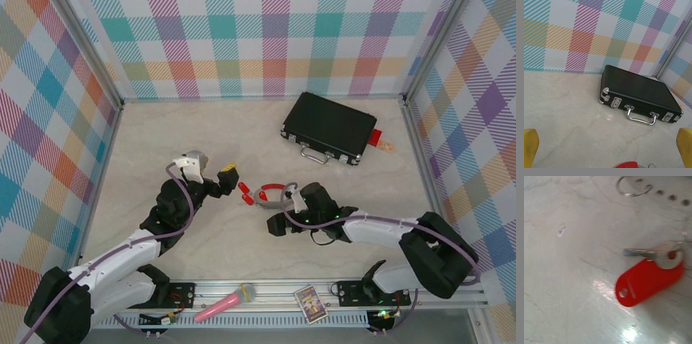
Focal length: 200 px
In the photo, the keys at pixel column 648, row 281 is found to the right of the gripper.
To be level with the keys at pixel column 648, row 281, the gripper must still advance 27 mm.
